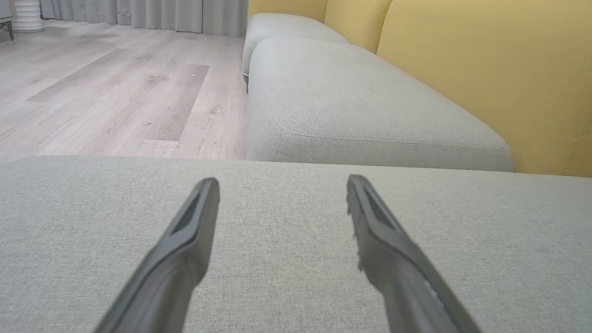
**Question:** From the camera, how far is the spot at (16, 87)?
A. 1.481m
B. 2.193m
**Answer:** A. 1.481m

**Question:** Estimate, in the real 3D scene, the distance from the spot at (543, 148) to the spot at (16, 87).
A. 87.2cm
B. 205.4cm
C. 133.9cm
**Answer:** B. 205.4cm

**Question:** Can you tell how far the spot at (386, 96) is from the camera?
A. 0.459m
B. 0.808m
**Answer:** B. 0.808m

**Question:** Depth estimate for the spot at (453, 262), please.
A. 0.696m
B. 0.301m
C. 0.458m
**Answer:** B. 0.301m

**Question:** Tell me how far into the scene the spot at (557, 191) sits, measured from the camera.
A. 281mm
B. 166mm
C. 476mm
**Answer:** C. 476mm

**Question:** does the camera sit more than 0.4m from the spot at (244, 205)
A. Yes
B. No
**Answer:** B. No

